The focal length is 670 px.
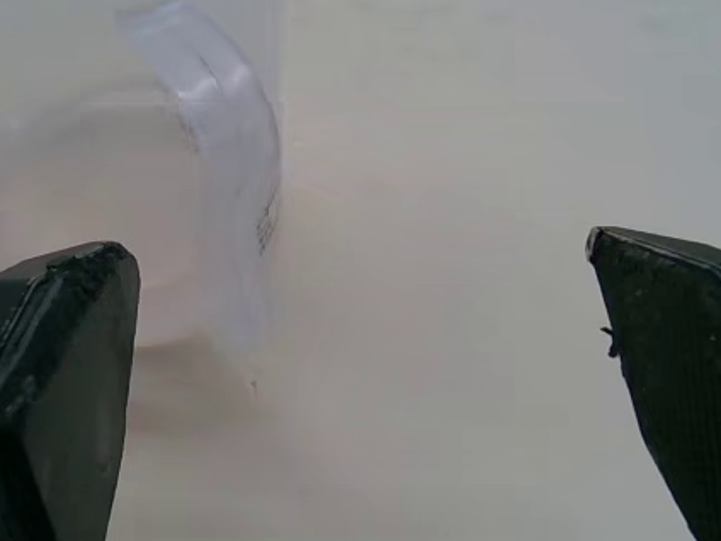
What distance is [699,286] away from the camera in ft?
0.252

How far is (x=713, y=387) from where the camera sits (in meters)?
0.073

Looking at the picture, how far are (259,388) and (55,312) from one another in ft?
0.314

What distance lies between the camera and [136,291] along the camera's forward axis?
0.096 m

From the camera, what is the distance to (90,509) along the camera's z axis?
6.8 centimetres

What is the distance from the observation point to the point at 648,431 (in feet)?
0.284

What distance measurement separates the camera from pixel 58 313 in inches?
2.60

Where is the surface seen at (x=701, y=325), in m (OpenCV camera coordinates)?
(0.037, 0.006, 0.076)

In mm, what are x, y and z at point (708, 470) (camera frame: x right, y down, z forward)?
(37, 22, 74)

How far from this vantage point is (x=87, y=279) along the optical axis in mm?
75

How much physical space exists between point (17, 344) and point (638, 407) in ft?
0.247

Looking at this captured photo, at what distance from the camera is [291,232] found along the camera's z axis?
7.67 inches
